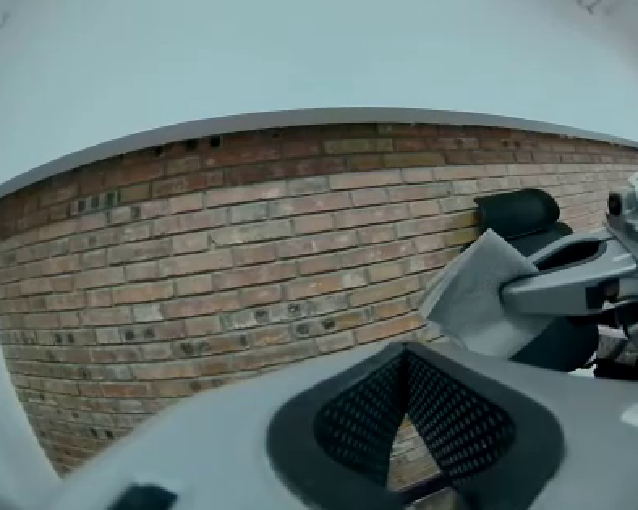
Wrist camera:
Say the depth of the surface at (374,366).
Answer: approx. 3.4 in
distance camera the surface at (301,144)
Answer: approx. 28.4 in
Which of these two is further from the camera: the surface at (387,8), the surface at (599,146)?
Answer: the surface at (599,146)
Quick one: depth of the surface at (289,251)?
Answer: approx. 28.6 in
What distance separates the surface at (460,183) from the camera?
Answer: approx. 28.8 in
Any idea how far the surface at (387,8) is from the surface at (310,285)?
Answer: approx. 37.4 in
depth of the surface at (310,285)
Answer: approx. 28.7 in
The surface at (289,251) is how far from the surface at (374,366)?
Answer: approx. 25.6 in
